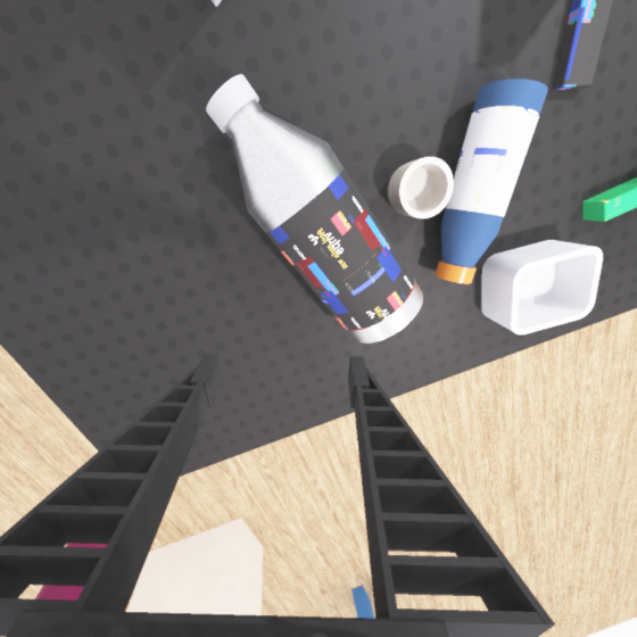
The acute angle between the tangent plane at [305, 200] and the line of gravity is 88 degrees.
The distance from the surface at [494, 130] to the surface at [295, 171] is 146mm.
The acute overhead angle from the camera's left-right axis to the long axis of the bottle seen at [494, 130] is 82 degrees.
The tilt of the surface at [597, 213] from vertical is 0 degrees.
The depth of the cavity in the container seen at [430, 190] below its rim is 21mm.
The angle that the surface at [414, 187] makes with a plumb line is 90 degrees.
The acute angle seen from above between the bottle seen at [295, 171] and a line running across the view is 53 degrees.
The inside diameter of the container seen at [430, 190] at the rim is 34mm.
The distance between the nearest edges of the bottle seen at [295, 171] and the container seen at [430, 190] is 25mm.
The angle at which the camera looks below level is 66 degrees.
